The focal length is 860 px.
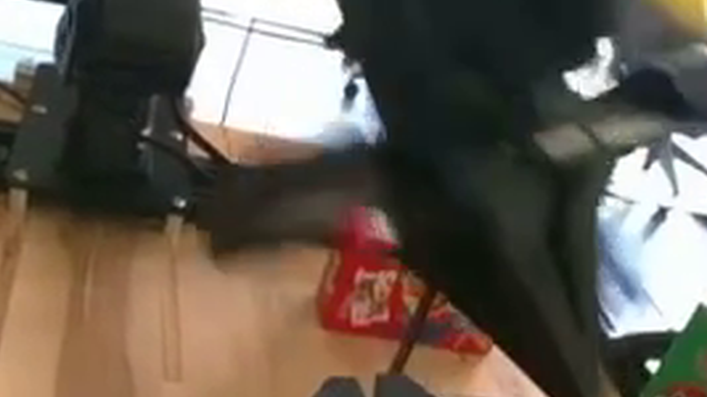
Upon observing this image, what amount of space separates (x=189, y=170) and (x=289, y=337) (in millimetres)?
161

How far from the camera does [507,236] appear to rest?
0.816 ft

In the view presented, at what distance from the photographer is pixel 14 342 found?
0.456m

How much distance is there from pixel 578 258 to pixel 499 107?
5.3 cm

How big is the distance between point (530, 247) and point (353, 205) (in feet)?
0.192

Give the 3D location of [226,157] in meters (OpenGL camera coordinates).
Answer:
(-0.109, 0.034, -0.731)

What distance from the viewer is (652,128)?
11.38 inches

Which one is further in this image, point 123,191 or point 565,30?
point 123,191

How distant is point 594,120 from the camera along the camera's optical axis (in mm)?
276

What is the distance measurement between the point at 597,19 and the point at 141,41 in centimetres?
35.8

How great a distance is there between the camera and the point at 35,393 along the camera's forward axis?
0.430 meters

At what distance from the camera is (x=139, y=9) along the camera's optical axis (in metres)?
0.522

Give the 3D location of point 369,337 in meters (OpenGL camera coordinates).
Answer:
(0.010, -0.093, -0.566)

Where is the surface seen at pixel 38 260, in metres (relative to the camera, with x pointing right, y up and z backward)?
(-0.199, -0.039, -0.528)

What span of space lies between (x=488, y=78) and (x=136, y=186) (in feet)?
1.302

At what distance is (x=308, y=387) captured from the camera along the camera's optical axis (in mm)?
503

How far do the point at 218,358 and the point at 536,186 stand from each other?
295 millimetres

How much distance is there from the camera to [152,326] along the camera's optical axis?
506 mm

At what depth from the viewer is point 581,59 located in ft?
0.818

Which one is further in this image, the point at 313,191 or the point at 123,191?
the point at 123,191
